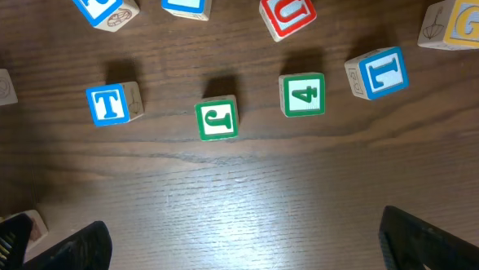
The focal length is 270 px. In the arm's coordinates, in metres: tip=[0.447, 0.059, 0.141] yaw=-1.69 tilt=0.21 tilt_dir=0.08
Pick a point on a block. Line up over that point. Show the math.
Block: pixel (461, 18)
Going straight down, the gripper lands at: (245, 143)
Gap right in the image ≈ 0.148 m
Gap up in the image ≈ 0.096 m
Image right, in the arm's axes = (cos(yaw), sin(yaw)) = (cos(-1.69), sin(-1.69)) = (-0.119, -0.993)
Image up, in the arm's axes = (-sin(yaw), cos(yaw)) = (0.993, -0.119)
Move = gap right × image right + gap up × image up = 0.148 × (-0.119, -0.993) + 0.096 × (0.993, -0.119) = (0.078, -0.158) m
Target = tip + move = (0.447, 0.059) + (0.078, -0.158) = (0.525, -0.099) m
Length of the move = √(0.078² + (-0.158)²) = 0.176 m
Lined up before moving (within 0.02 m)? 0.176 ≥ 0.02, so no
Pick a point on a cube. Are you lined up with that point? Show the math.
Cube: pixel (375, 70)
Going straight down, the gripper lands at: (245, 143)
Gap right in the image ≈ 0.094 m
Gap up in the image ≈ 0.062 m
Image right, in the arm's axes = (cos(yaw), sin(yaw)) = (cos(-1.69), sin(-1.69)) = (-0.119, -0.993)
Image up, in the arm's axes = (-sin(yaw), cos(yaw)) = (0.993, -0.119)
Move = gap right × image right + gap up × image up = 0.094 × (-0.119, -0.993) + 0.062 × (0.993, -0.119) = (0.050, -0.101) m
Target = tip + move = (0.447, 0.059) + (0.050, -0.101) = (0.497, -0.042) m
Length of the move = √(0.050² + (-0.101)²) = 0.113 m
Lined up (within 0.02 m)? 0.113 ≥ 0.02, so no
